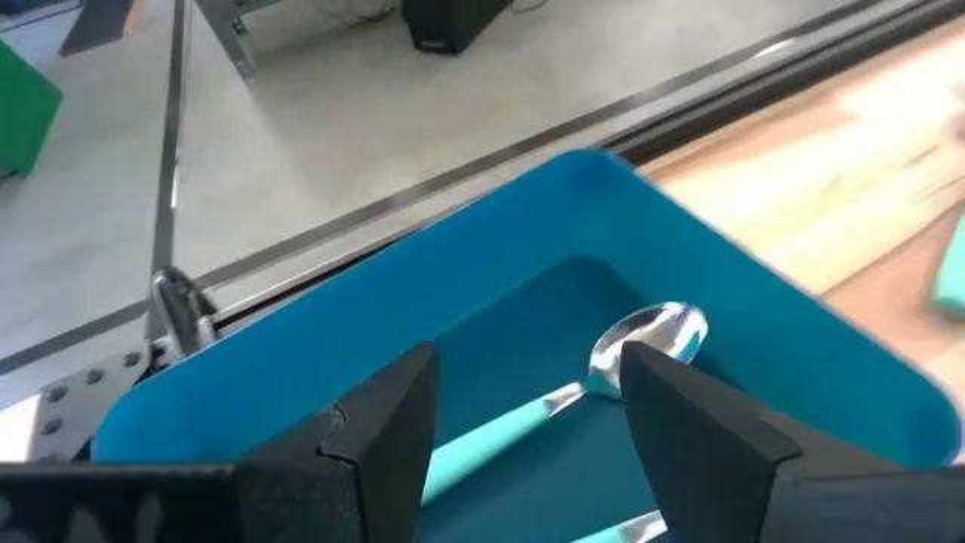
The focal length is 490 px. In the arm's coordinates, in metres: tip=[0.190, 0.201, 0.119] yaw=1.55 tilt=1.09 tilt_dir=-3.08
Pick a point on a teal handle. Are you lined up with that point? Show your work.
Teal handle: at (463, 454)
Going straight down, the gripper lands at: (558, 524)
Offset right in the picture ~ -0.039 m
Offset up in the picture ~ 0.027 m
Picture right, in the arm's axes = (cos(yaw), sin(yaw)) = (cos(1.55), sin(1.55)) = (0.021, 1.000)
Picture up, in the arm's axes = (-sin(yaw), cos(yaw)) = (-1.000, 0.021)
Move = offset right * picture right + offset up * picture up = -0.039 * (0.021, 1.000) + 0.027 * (-1.000, 0.021) = (-0.028, -0.038) m
Goal = tip + move = (0.190, 0.201) + (-0.028, -0.038) = (0.162, 0.163) m
Distance to move = sqrt((-0.028)**2 + (-0.038)**2) = 0.047 m
Lined up (within 0.02 m)? 0.047 >= 0.02, so no
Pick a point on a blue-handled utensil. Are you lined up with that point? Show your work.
Blue-handled utensil: at (668, 325)
Going straight down, the gripper lands at: (558, 524)
Offset right in the picture ~ 0.060 m
Offset up in the picture ~ 0.078 m
Picture right, in the arm's axes = (cos(yaw), sin(yaw)) = (cos(1.55), sin(1.55)) = (0.021, 1.000)
Picture up, in the arm's axes = (-sin(yaw), cos(yaw)) = (-1.000, 0.021)
Move = offset right * picture right + offset up * picture up = 0.060 * (0.021, 1.000) + 0.078 * (-1.000, 0.021) = (-0.077, 0.062) m
Goal = tip + move = (0.190, 0.201) + (-0.077, 0.062) = (0.113, 0.263) m
Distance to move = sqrt((-0.077)**2 + 0.062**2) = 0.099 m
Lined up (within 0.02 m)? 0.099 >= 0.02, so no
